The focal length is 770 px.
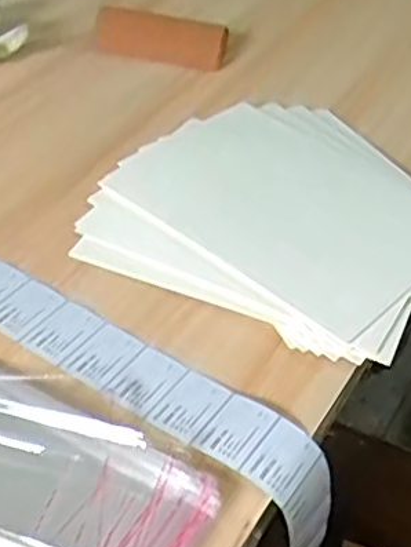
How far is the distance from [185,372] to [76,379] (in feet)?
0.272

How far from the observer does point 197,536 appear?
1.605 ft

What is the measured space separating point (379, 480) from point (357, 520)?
91 mm

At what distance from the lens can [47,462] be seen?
1.698 feet

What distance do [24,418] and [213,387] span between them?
0.459 feet

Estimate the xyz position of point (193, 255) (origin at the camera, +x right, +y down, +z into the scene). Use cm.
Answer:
(-1.0, -1.4, 66.9)

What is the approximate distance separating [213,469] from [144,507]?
0.190ft

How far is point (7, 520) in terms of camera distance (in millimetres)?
488

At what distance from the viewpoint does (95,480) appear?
51.1cm

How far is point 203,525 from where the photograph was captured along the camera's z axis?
492 millimetres

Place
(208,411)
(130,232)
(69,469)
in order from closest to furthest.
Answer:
(69,469) → (208,411) → (130,232)

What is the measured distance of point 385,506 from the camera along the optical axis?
3.289 feet

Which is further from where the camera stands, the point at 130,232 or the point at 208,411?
the point at 130,232

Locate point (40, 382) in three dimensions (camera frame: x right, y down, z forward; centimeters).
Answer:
(-12.2, 8.2, 57.4)

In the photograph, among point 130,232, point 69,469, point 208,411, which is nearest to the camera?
point 69,469

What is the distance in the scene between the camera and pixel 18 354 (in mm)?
602

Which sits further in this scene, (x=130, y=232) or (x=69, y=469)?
(x=130, y=232)

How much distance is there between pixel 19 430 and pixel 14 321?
4.57 inches

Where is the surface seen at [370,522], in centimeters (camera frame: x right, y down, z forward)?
(22.8, 34.6, 103.2)

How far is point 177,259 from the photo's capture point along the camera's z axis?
670mm

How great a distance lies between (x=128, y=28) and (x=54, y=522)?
0.654m

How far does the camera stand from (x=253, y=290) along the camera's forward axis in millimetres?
637
